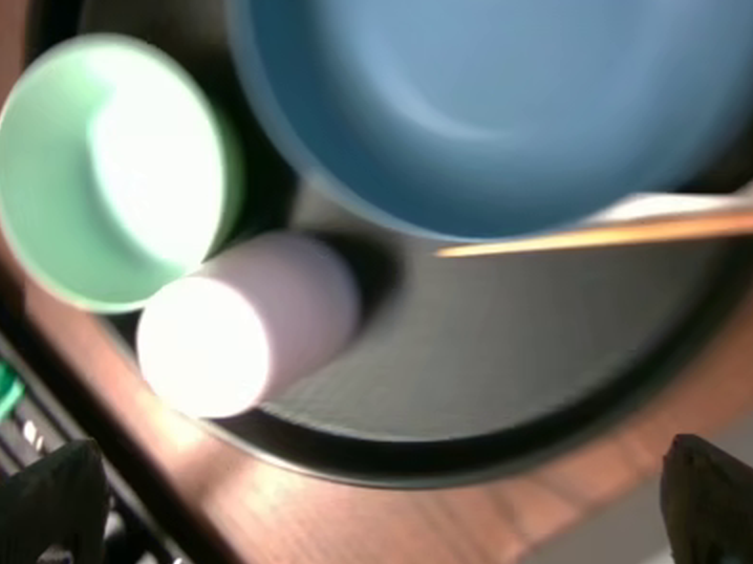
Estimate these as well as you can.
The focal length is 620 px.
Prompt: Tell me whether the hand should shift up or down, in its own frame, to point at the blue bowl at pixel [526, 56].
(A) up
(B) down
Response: (A) up

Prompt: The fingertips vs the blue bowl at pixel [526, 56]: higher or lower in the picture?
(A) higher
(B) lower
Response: (B) lower

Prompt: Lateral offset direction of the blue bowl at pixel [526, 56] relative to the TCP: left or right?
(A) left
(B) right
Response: (B) right

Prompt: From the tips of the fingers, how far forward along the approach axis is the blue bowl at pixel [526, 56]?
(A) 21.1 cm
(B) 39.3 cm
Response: (A) 21.1 cm

